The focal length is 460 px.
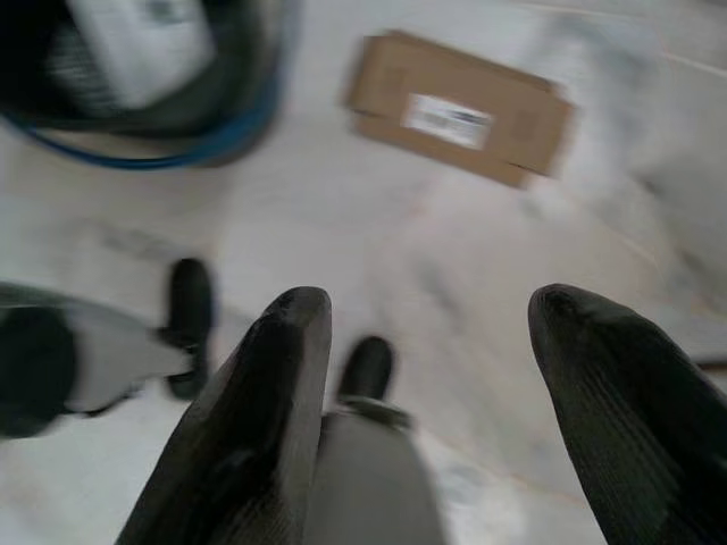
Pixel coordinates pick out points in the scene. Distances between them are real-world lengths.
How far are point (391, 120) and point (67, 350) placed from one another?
42.9cm

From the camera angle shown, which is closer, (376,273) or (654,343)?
(654,343)

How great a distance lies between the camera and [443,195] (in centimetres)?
61.2

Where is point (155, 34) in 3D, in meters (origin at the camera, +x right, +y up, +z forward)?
(-0.189, 0.211, 0.415)

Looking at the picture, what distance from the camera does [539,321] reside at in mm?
94

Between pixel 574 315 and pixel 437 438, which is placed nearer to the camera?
pixel 574 315

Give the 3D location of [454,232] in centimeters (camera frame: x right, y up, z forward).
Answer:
(12.3, 4.7, 61.6)

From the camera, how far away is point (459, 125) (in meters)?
0.58

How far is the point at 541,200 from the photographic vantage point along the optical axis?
0.61 metres

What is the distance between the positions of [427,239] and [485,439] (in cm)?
28.7

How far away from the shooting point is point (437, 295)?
0.62 m

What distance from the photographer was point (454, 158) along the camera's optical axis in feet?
1.94

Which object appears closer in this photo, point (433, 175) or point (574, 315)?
point (574, 315)

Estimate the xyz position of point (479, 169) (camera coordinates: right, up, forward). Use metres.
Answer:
(0.151, 0.126, 0.595)

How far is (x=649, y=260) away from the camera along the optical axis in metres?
0.64

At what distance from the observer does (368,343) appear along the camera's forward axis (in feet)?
1.98

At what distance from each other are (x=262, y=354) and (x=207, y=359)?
0.55 metres

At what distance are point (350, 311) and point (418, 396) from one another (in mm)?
150

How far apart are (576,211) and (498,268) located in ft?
0.43

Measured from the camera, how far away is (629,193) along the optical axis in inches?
24.65

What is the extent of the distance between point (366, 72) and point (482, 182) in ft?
0.67
